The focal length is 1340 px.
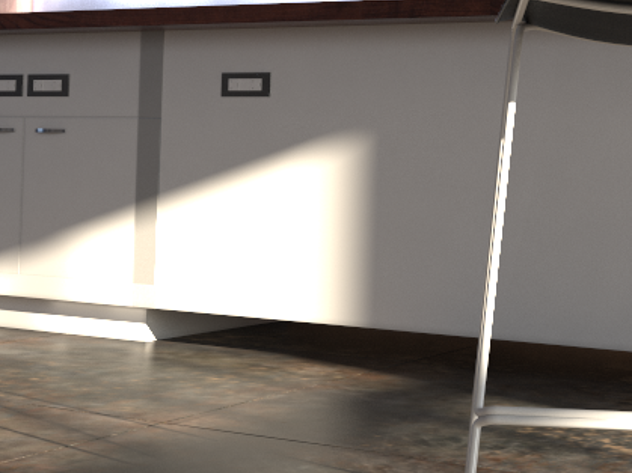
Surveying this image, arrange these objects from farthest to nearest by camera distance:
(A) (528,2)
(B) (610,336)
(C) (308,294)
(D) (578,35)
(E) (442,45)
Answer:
(C) (308,294)
(E) (442,45)
(B) (610,336)
(D) (578,35)
(A) (528,2)

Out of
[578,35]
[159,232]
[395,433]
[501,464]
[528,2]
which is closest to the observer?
[528,2]

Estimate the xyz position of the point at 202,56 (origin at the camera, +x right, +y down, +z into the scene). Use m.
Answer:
(-0.32, -0.51, 3.80)

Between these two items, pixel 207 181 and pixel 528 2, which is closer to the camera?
pixel 528 2

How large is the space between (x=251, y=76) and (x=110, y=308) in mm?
859

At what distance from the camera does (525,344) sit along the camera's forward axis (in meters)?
4.14

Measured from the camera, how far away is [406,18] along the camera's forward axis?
3.35 meters

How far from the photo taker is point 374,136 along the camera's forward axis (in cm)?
352

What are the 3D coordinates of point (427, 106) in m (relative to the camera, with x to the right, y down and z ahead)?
(0.29, -0.34, 3.44)

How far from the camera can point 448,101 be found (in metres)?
3.41

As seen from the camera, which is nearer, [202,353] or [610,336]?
[610,336]

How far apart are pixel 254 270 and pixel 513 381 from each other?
804 millimetres

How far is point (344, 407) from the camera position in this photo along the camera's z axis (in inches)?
116

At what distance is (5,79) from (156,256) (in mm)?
788

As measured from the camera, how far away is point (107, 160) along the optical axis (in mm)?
3978

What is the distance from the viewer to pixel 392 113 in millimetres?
3495

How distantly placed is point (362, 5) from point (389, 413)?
1.10 m

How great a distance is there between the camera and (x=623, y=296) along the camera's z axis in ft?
10.5

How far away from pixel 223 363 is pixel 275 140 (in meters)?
0.62

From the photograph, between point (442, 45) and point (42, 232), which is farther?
point (42, 232)

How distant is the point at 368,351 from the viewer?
3.89 meters

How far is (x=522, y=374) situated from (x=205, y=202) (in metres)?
1.01

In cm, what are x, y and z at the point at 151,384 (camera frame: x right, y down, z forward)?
(-39, 35, 321)
